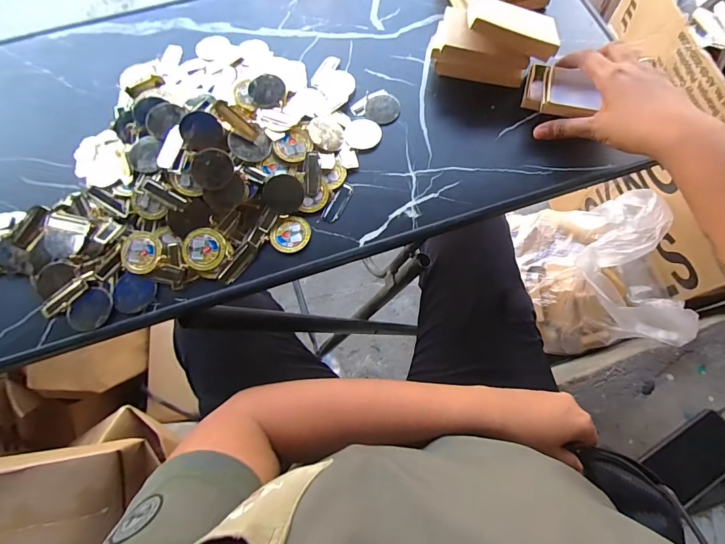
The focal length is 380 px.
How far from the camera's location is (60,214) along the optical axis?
366 millimetres

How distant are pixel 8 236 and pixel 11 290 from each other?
1.96 inches

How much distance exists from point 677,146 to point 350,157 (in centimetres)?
28.0

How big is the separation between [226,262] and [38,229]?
16.7 centimetres

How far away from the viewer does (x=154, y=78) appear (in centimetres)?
41.0

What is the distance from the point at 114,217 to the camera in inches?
14.16

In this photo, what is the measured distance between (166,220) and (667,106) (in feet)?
1.438

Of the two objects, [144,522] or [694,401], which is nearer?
[144,522]

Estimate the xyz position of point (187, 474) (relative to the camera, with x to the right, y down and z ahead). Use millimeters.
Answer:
(-115, 134, 265)

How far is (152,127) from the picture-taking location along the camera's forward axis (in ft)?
1.172

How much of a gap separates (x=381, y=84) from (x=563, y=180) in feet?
0.719

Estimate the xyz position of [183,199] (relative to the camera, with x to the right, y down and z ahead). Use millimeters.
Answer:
(-160, -67, 350)

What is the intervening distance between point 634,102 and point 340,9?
343 millimetres

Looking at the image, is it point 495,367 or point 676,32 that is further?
point 676,32

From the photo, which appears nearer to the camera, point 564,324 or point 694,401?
point 694,401

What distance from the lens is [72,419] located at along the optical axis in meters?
0.759

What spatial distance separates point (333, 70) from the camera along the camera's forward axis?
0.416 m

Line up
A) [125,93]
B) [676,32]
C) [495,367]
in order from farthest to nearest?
[676,32] > [495,367] > [125,93]

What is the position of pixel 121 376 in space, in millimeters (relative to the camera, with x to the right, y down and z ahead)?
(-471, 203, 789)

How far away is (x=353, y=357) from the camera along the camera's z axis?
102.2 centimetres

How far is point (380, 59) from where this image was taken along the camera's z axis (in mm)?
420

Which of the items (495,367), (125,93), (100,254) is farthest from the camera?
(495,367)

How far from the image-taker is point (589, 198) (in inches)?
34.61
